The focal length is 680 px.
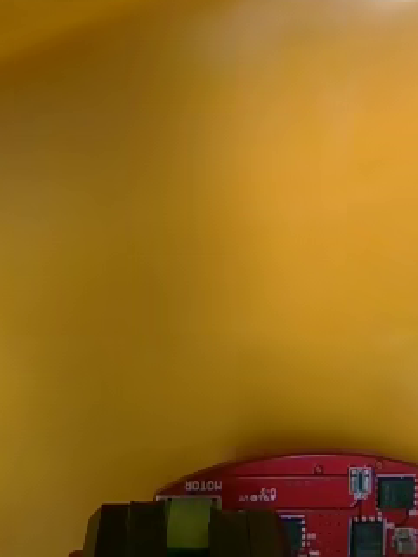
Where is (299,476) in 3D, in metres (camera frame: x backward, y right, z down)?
(-0.126, 0.016, 0.035)

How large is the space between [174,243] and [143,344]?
2.0 centimetres

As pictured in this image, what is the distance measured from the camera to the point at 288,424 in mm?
128

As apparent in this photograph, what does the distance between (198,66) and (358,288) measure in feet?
0.151

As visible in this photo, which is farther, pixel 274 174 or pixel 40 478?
pixel 40 478

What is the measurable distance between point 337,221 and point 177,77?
3.5 centimetres

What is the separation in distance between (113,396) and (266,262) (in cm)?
3.8

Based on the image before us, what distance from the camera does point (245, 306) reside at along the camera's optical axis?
120 millimetres

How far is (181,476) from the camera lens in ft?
0.435

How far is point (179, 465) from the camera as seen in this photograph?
5.20 inches

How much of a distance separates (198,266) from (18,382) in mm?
41

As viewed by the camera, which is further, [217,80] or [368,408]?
[368,408]

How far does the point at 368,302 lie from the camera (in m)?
0.118

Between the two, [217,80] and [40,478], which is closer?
[217,80]

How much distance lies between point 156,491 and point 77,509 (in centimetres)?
1.8

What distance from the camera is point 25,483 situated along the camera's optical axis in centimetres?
13.6

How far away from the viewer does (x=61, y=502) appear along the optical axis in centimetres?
13.7

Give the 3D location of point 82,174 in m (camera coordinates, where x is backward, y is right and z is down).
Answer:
(-0.113, -0.021, -0.017)

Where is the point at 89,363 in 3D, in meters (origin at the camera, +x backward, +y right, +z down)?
(-0.125, -0.022, 0.015)

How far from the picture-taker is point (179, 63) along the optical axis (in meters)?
0.105

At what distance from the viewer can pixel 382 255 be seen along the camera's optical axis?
11.5cm
